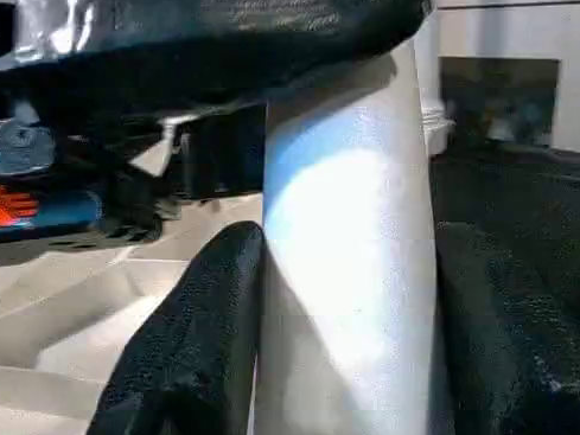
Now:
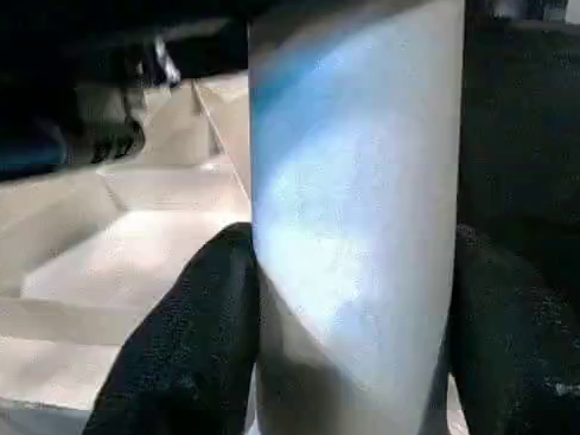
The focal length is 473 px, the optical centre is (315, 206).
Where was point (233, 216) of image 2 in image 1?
hidden
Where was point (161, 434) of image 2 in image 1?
on the gripper
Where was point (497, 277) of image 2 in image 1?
on the gripper
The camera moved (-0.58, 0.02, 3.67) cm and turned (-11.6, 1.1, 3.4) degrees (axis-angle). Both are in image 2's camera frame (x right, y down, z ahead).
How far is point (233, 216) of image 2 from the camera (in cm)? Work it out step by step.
Same point in image 1: hidden, so can't triangulate
Estimated depth ≈ 34.1 cm
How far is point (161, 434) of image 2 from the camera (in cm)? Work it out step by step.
Same point in image 1: it moves with the camera, so can't triangulate
Estimated depth ≈ 5.9 cm
